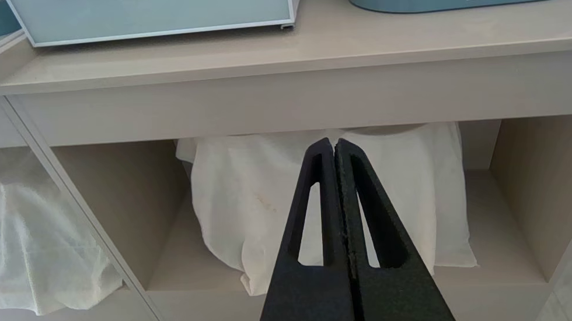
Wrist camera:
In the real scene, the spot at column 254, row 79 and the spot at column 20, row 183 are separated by 630 mm, point to point.
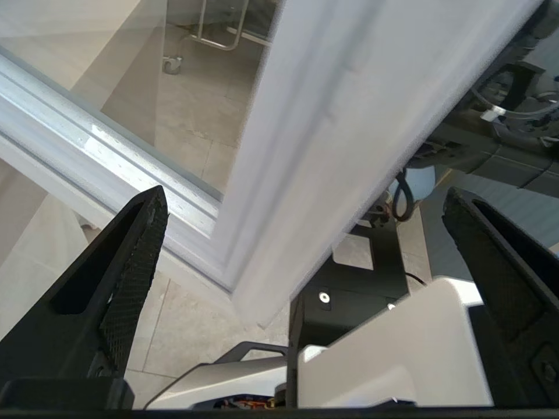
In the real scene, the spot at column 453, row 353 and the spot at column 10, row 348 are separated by 197 mm, point to point.
